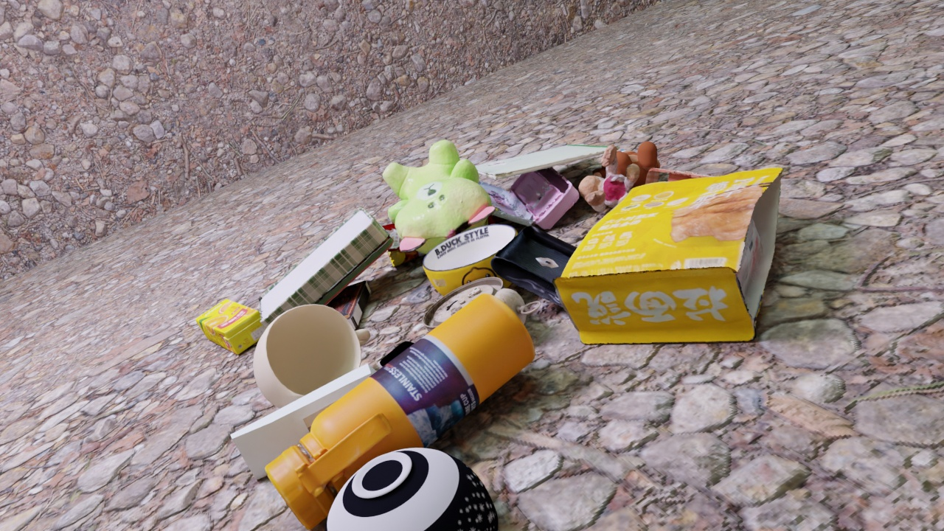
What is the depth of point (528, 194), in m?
0.976
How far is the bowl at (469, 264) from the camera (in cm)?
80.3
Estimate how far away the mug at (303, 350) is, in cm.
69.9
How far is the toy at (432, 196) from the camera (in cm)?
93.6
